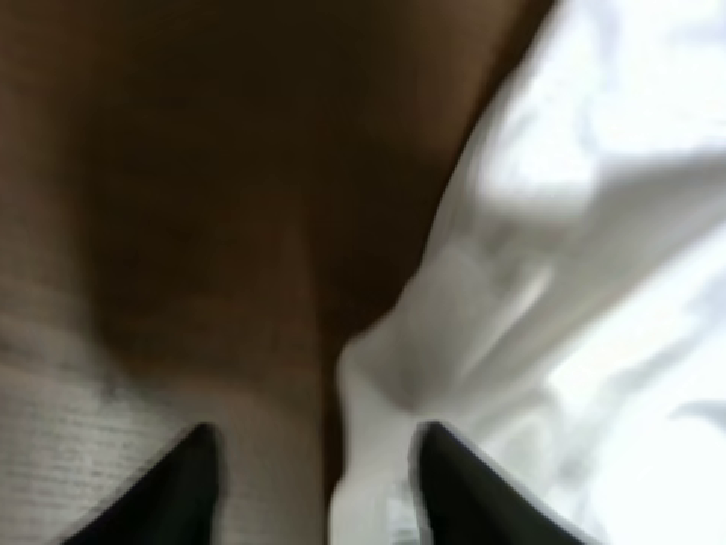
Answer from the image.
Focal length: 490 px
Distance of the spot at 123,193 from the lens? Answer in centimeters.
about 11.8 cm
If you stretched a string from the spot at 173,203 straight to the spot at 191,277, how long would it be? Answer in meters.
about 0.020 m
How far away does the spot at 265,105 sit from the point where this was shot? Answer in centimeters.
about 12.7 cm
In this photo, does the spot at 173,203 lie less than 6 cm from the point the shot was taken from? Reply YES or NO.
NO
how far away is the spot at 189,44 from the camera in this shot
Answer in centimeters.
about 11.8 cm
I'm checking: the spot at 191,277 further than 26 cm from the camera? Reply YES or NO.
NO
